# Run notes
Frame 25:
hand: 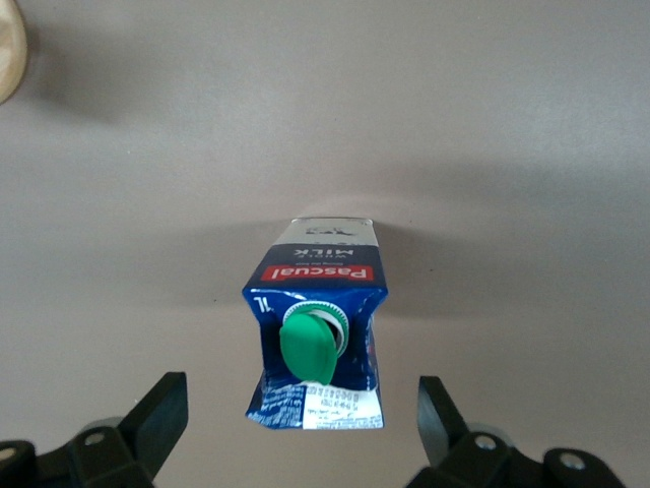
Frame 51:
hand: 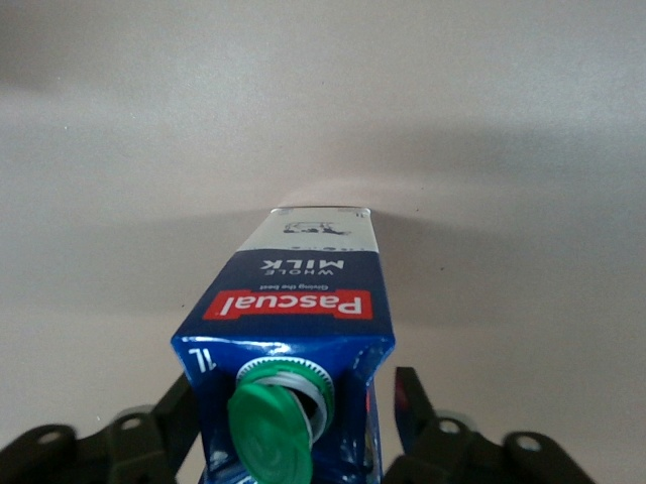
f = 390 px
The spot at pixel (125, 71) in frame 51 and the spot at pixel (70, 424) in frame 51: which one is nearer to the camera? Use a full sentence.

Depth-wise, of the spot at pixel (125, 71) in frame 51 and the spot at pixel (70, 424) in frame 51, the nearer is the spot at pixel (125, 71) in frame 51.

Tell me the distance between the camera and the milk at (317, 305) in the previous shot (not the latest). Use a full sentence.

Measured from the camera, the milk at (317, 305) in the previous shot (not the latest) is 18.7 cm away.

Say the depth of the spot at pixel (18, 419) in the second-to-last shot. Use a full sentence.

The camera sees the spot at pixel (18, 419) in the second-to-last shot at a depth of 44.6 cm.

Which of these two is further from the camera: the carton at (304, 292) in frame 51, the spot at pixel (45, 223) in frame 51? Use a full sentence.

From the camera's viewpoint, the farther of the carton at (304, 292) in frame 51 and the spot at pixel (45, 223) in frame 51 is the spot at pixel (45, 223) in frame 51.

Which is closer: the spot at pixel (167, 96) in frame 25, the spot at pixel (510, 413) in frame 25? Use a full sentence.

Measured from the camera, the closer of the spot at pixel (167, 96) in frame 25 and the spot at pixel (510, 413) in frame 25 is the spot at pixel (167, 96) in frame 25.

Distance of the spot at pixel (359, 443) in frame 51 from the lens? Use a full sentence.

The distance between the lens and the spot at pixel (359, 443) in frame 51 is 12.3 cm.

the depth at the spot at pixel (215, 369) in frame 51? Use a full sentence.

The depth of the spot at pixel (215, 369) in frame 51 is 12.2 cm.

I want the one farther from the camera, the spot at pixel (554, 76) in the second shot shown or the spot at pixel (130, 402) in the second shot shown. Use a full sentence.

Between the spot at pixel (130, 402) in the second shot shown and the spot at pixel (554, 76) in the second shot shown, the one that lies farther from the camera is the spot at pixel (130, 402) in the second shot shown.

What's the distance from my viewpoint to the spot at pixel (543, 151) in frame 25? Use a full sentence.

The photo places the spot at pixel (543, 151) in frame 25 at a depth of 34.5 cm.

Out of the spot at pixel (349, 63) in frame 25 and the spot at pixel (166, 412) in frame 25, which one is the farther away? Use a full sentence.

In terms of distance to the camera, between the spot at pixel (349, 63) in frame 25 and the spot at pixel (166, 412) in frame 25 the larger belongs to the spot at pixel (349, 63) in frame 25.

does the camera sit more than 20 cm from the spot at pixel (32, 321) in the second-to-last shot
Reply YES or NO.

YES

